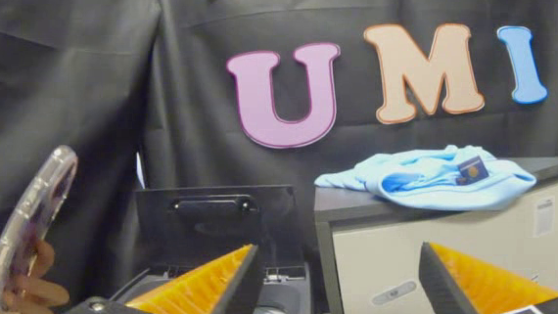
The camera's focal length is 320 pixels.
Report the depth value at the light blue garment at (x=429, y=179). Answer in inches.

12.1 in

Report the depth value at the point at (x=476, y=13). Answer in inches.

28.8 in

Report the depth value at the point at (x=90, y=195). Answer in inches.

23.8 in

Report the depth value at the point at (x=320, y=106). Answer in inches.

30.5 in

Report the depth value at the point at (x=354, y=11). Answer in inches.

29.8 in

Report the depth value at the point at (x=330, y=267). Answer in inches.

12.9 in

